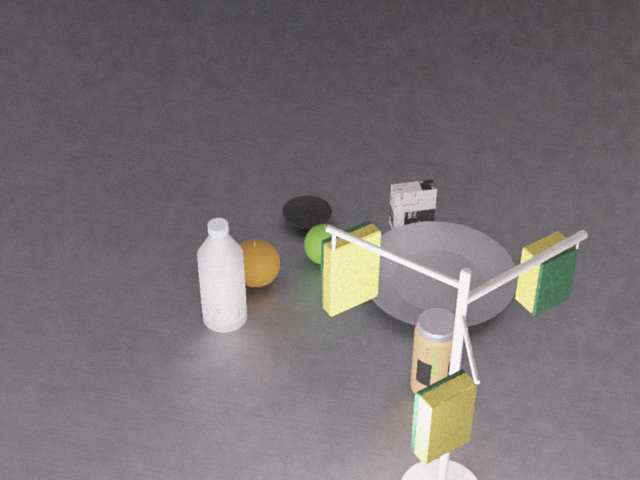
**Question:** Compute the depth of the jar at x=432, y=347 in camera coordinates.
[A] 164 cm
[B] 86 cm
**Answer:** A

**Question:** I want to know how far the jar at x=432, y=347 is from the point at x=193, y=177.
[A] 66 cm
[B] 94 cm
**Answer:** A

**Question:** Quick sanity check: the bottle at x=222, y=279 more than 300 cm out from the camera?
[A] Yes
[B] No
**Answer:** B

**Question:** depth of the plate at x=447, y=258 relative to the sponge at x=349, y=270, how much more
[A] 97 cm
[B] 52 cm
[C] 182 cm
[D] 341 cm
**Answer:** B

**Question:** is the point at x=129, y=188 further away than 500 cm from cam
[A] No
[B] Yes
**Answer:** A

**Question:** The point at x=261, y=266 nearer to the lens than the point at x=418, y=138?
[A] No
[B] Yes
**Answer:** B

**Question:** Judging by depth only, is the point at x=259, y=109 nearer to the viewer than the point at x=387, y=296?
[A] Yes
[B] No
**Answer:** B

